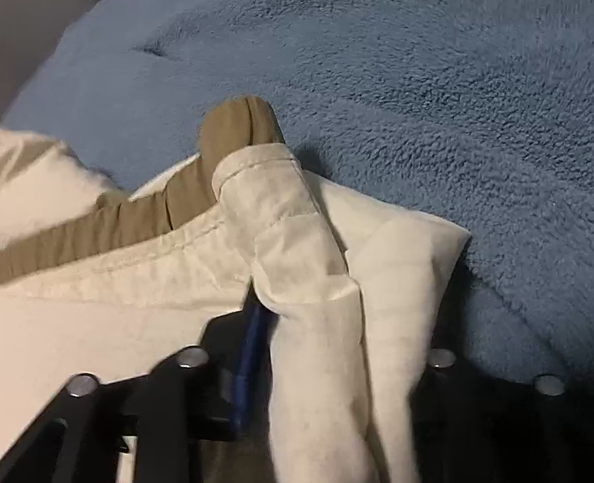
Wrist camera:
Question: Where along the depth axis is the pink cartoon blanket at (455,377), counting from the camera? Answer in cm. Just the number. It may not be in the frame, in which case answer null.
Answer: null

